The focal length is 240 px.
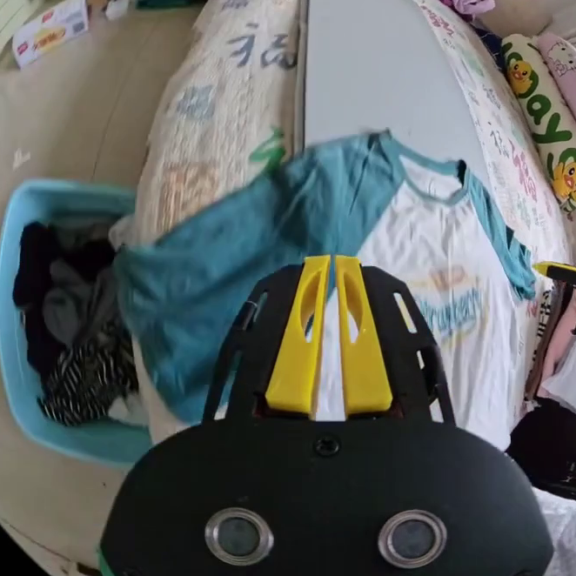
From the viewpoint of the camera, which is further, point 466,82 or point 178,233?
point 466,82

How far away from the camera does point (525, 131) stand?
1.973 feet

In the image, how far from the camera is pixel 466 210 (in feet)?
1.095

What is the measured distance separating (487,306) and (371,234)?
0.298 meters

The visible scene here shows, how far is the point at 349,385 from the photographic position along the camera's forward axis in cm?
6.8

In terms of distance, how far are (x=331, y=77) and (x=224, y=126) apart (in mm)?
180

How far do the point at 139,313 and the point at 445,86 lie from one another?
2.422 feet

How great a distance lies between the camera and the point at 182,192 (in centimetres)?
24.0

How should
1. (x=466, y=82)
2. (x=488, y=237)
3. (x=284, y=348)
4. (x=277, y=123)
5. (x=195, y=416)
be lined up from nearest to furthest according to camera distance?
(x=284, y=348)
(x=195, y=416)
(x=277, y=123)
(x=488, y=237)
(x=466, y=82)

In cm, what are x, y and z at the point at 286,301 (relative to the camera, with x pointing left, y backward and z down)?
(0.1, -9.6, 0.5)

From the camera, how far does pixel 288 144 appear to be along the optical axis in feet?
0.876

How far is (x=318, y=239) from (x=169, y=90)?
0.302m

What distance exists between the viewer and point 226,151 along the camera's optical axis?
24.9cm

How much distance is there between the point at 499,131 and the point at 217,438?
0.953 meters

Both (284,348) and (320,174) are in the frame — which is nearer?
(284,348)

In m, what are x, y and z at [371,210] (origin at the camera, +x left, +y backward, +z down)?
(-0.100, -0.272, -0.093)

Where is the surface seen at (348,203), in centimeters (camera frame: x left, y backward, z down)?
(-6.8, -26.1, -9.7)

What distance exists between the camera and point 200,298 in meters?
0.236

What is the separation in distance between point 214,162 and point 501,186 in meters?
0.664

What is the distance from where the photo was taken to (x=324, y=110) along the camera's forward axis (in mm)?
263

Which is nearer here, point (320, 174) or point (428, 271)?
point (320, 174)

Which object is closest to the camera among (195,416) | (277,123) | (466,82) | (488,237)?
(195,416)

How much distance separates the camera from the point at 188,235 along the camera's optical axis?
23.6 centimetres
